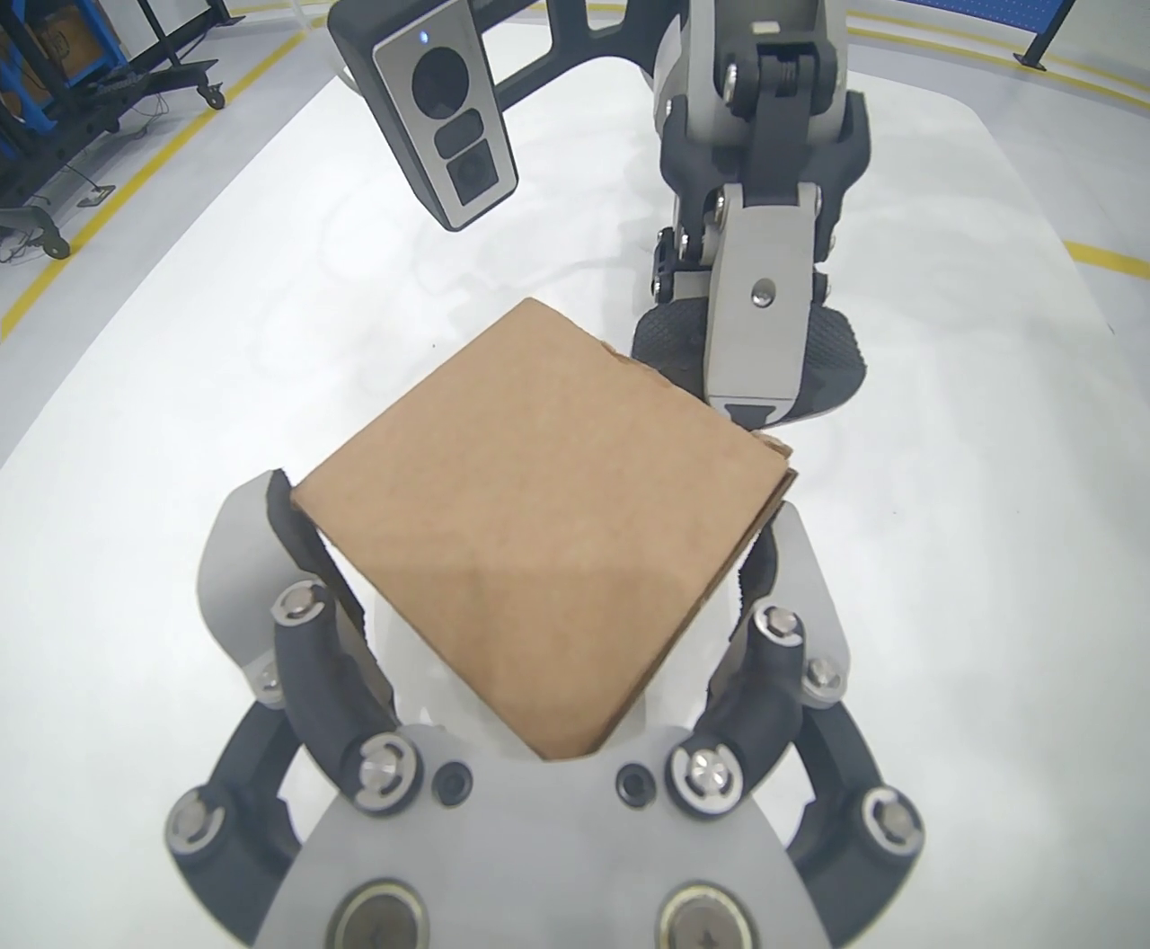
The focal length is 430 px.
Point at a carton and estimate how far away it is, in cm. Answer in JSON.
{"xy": [548, 538], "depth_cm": 8.9}
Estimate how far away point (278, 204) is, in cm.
27.2
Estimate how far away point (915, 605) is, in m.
0.16
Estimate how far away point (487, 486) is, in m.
0.09
